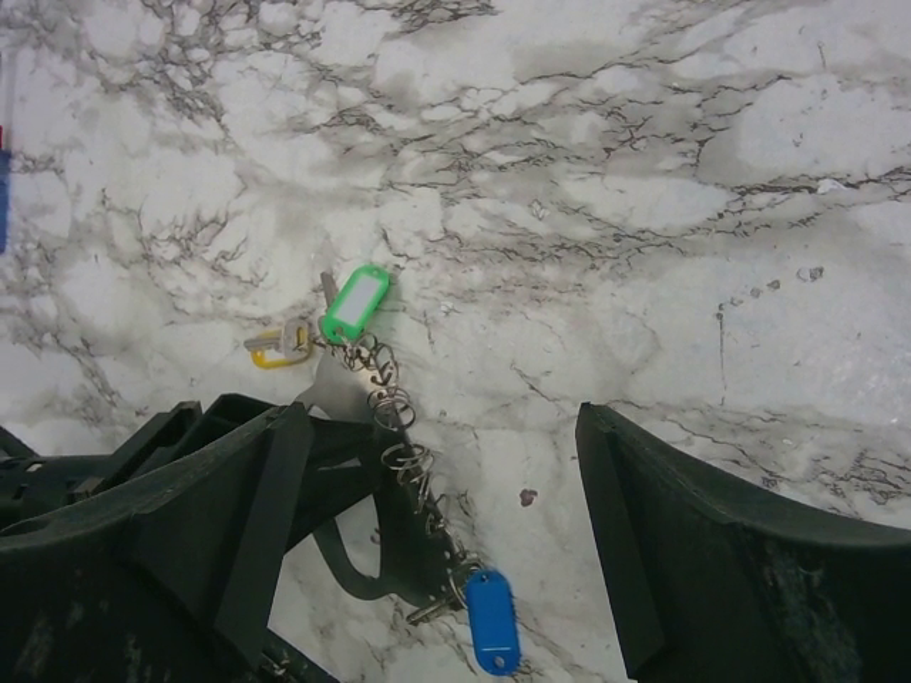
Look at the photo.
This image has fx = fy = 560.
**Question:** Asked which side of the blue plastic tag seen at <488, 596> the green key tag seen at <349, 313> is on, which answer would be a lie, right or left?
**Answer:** right

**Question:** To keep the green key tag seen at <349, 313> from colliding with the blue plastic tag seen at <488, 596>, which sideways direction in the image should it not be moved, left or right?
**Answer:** right

